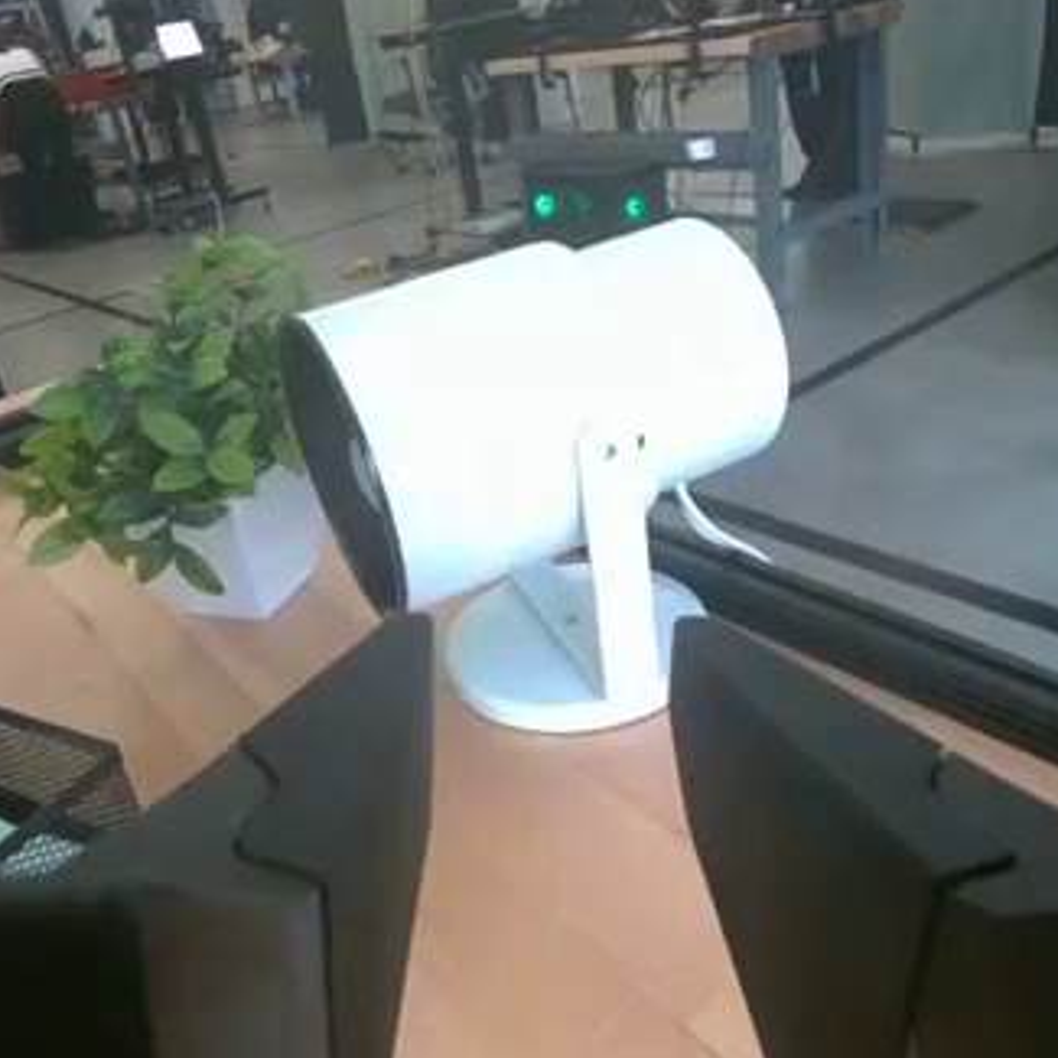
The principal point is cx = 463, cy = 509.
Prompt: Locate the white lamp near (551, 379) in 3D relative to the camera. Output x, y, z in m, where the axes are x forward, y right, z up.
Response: [0.328, 0.029, 0.038]

